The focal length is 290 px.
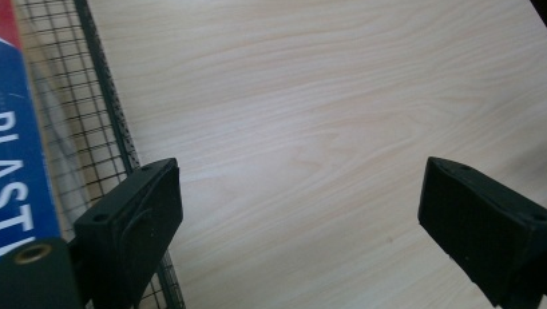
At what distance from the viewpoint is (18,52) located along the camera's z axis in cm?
14.9

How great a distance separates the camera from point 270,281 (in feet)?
0.734

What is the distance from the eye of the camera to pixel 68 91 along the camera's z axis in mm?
218

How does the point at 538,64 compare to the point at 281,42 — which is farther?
the point at 538,64

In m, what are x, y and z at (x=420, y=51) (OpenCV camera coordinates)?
(0.171, -0.120, 0.335)

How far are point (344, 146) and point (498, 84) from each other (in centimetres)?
23.9

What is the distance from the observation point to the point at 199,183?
228mm

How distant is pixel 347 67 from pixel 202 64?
14.6 centimetres

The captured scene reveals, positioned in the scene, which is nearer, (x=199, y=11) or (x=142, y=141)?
(x=142, y=141)

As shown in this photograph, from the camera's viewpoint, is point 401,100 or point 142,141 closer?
point 142,141

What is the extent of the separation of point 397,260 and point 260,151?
0.511 feet

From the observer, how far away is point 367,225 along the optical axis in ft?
0.849

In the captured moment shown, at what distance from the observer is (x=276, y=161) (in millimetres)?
250

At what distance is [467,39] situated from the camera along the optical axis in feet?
1.193

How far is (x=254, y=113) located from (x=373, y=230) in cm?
14.9

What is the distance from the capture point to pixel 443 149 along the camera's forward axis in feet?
1.004

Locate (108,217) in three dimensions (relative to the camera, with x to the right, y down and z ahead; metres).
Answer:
(-0.035, 0.013, 0.061)

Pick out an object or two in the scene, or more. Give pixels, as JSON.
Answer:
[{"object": "mesh", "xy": [88, 127]}]
